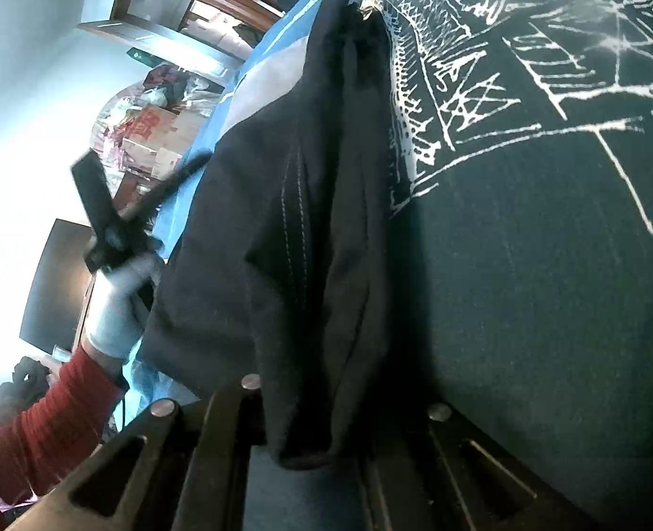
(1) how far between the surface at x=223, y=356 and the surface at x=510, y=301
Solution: 13.2 centimeters
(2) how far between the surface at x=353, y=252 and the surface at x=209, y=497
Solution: 8.8 centimeters
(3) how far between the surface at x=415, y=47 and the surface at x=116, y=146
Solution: 208.4 centimeters
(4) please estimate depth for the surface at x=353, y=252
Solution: 10.4 centimeters
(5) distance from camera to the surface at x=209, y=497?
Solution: 4.4 centimeters
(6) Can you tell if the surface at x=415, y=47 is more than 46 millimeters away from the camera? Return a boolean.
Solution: true
